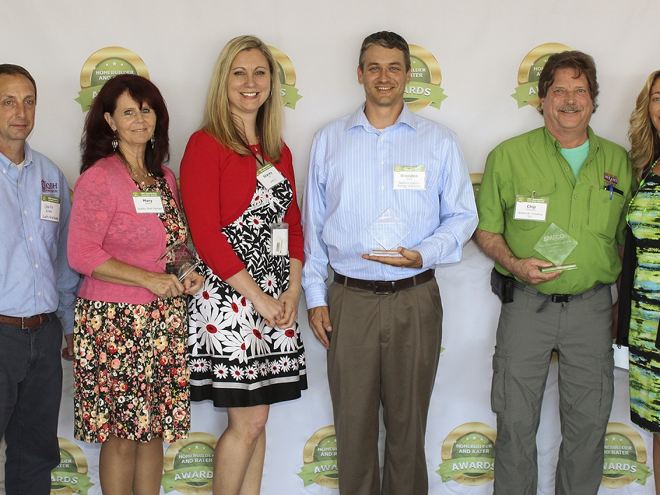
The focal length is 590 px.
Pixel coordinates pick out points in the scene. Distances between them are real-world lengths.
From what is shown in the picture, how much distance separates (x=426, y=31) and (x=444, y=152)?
70 centimetres

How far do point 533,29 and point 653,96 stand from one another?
0.66 m

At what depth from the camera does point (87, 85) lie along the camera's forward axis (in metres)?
2.70

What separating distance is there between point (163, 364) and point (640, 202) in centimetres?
192

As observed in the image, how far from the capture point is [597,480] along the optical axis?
2.47 m

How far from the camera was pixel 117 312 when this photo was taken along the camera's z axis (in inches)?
83.0

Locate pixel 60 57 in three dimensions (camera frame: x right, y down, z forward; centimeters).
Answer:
(-121, -85, 268)

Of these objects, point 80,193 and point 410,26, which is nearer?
point 80,193

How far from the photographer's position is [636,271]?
2.35 m

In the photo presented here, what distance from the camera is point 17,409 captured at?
7.37 ft

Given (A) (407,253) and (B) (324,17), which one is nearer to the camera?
(A) (407,253)

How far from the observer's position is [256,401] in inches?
87.2

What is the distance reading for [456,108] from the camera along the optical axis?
2.79 meters

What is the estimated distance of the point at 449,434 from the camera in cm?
293

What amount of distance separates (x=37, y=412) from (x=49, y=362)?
204mm

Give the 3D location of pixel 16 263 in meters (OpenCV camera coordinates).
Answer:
(-1.13, 0.06, 2.14)

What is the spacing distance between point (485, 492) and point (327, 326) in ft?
4.25

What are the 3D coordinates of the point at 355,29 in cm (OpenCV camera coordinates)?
(12, -100, 273)

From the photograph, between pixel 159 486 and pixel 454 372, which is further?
pixel 454 372

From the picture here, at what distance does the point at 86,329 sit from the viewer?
83.1 inches

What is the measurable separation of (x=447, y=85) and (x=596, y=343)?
1315 millimetres
